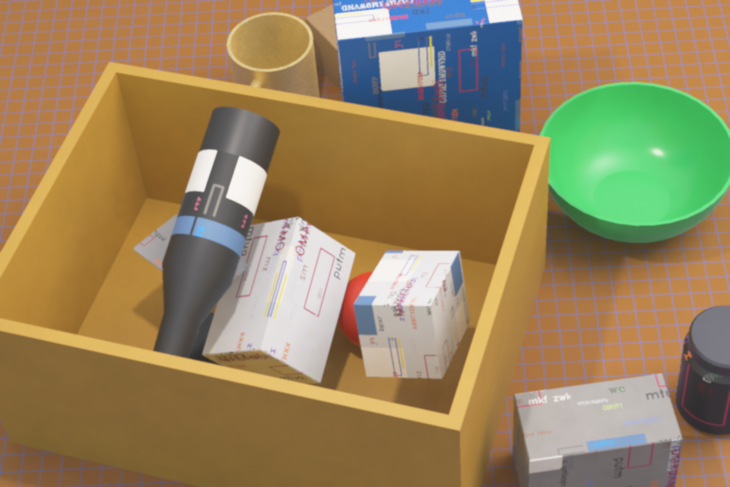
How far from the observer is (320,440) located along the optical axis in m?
1.216

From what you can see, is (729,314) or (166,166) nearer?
(729,314)

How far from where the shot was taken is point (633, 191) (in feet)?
4.946

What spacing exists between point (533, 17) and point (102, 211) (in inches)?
20.52

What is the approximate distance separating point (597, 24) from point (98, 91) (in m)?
0.554

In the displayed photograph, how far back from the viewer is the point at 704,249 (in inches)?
57.56

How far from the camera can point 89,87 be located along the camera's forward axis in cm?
164.9

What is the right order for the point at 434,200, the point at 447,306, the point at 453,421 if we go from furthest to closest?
the point at 434,200 → the point at 447,306 → the point at 453,421

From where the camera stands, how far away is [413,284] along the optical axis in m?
1.271

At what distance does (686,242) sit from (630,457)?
0.295 metres

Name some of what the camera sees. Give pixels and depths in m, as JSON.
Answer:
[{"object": "box", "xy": [412, 314], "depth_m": 1.245}]

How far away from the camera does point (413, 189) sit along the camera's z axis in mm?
1414

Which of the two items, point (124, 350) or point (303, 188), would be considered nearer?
point (124, 350)

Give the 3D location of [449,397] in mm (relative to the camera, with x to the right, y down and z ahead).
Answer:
(73, 132, 1370)

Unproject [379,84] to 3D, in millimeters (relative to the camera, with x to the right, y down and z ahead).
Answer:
(13, -138, 1384)

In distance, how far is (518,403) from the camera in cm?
126.3

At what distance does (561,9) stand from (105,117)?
53.3 cm

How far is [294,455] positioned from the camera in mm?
1245
